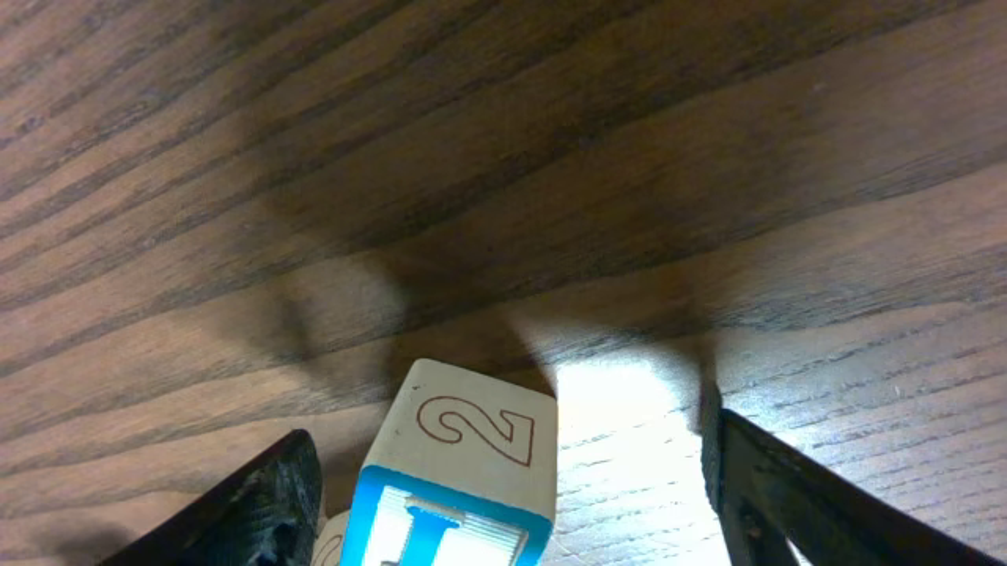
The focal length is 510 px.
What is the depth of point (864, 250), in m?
0.08
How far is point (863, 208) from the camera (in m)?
0.08
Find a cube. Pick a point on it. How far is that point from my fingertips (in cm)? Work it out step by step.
Where the fingertips would meet: pixel (497, 468), depth ~ 9.5 cm
Cube: pixel (457, 486), depth ~ 7.5 cm
Forward = object depth - fingertip depth = 7.5 - 9.5 = -2.0 cm
Right of the fingertips ~ -0.6 cm
Down from the fingertips ~ -0.5 cm
Distance = sqrt(forward**2 + right**2 + down**2) = sqrt((-2.0)**2 + (-0.6)**2 + (-0.5)**2) = 2.1 cm
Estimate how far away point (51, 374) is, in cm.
11.7
